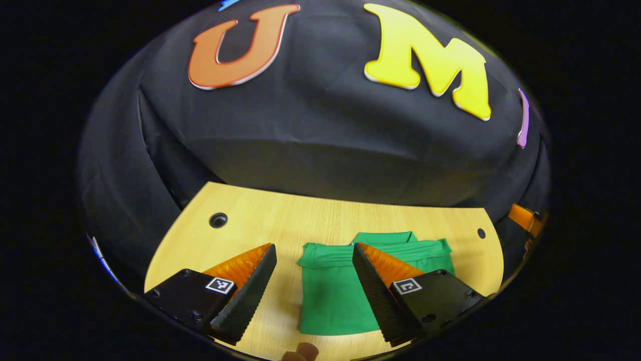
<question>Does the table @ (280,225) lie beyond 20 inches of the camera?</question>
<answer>No.</answer>
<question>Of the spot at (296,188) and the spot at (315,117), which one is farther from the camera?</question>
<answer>The spot at (296,188).</answer>
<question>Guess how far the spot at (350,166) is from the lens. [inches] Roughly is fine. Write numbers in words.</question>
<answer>Twelve inches.</answer>
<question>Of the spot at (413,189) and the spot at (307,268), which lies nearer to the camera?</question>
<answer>The spot at (307,268).</answer>
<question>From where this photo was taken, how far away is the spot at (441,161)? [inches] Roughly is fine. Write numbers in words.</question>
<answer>Ten inches.</answer>
